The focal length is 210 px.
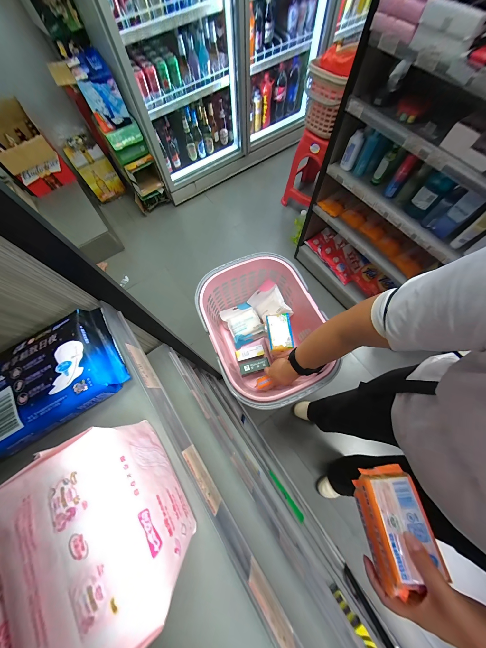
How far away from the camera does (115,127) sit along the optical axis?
120.2cm

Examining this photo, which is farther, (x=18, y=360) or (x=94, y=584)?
(x=18, y=360)

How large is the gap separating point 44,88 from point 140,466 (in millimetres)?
2222

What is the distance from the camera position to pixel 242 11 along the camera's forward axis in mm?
1068

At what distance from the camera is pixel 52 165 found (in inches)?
56.12

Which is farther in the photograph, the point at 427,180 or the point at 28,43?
the point at 28,43

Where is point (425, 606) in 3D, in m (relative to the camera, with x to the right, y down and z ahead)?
(0.217, 0.337, 0.249)

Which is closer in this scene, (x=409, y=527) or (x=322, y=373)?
(x=409, y=527)

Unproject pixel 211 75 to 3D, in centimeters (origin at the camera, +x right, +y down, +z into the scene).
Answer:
(-19.5, -152.7, 128.5)

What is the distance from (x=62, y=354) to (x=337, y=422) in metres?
0.914

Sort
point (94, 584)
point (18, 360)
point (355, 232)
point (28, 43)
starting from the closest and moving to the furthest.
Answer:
point (94, 584) < point (18, 360) < point (355, 232) < point (28, 43)

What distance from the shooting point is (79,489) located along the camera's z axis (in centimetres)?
11.7

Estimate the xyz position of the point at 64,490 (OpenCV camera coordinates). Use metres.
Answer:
(-0.099, 0.093, 0.117)

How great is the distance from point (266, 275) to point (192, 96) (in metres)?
1.474

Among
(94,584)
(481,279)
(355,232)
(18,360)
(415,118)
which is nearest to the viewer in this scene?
(94,584)

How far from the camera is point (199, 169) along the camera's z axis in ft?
5.206

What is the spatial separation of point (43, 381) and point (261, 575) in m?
0.253

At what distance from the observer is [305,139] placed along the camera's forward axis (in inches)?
49.25

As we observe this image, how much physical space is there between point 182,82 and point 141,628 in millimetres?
1954

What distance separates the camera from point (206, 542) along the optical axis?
169 millimetres

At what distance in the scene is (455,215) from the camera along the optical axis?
67.6 cm

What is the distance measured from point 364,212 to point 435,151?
16.33 inches

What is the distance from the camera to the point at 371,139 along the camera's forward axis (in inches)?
29.90
